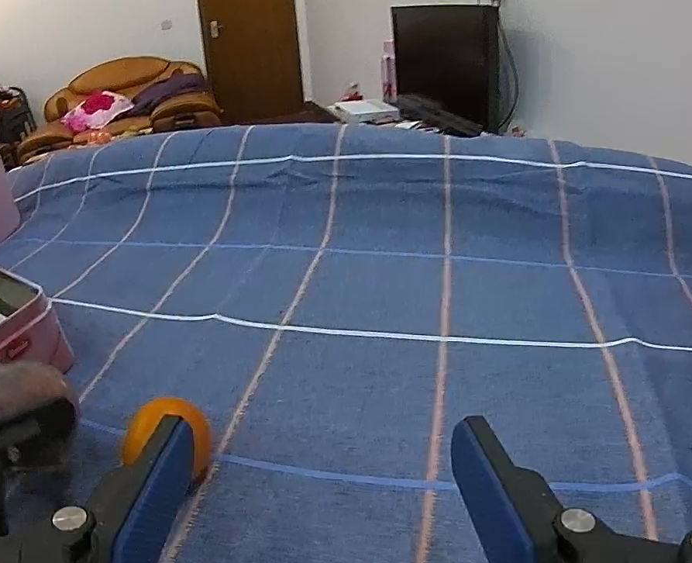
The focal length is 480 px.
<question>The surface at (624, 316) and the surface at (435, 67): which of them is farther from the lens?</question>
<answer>the surface at (435, 67)</answer>
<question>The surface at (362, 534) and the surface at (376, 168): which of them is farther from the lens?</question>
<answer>the surface at (376, 168)</answer>
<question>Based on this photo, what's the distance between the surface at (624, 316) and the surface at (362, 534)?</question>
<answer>0.20 meters</answer>
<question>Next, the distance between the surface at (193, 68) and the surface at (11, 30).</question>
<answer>1.84 meters</answer>
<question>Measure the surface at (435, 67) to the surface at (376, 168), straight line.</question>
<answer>1.59 meters</answer>
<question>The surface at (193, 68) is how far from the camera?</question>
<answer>3.54 meters</answer>
